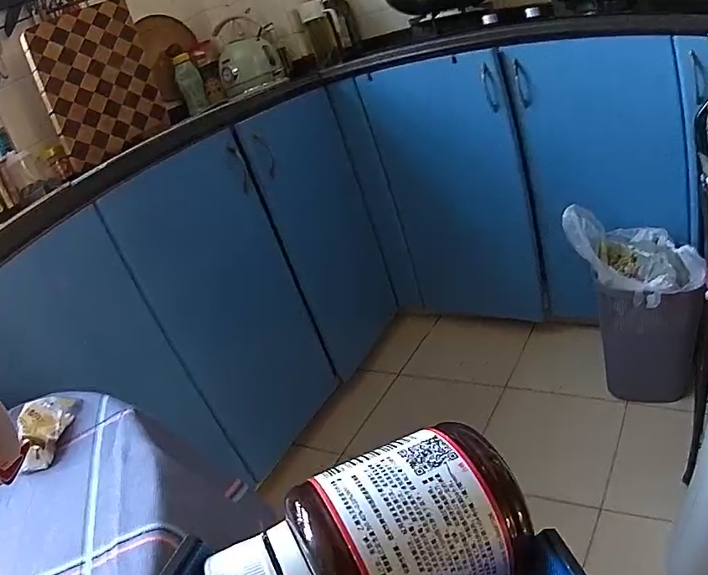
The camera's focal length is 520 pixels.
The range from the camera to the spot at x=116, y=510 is 30.0 centimetres.
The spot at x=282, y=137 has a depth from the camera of 114.1 centimetres.
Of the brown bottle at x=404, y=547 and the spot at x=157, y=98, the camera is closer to the brown bottle at x=404, y=547.
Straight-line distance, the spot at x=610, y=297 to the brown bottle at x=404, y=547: 97.1 centimetres.
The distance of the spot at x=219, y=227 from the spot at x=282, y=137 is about 27.7 centimetres.
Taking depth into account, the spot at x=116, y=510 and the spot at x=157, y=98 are 124.6 centimetres apart.
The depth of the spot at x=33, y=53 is 97.5 centimetres.
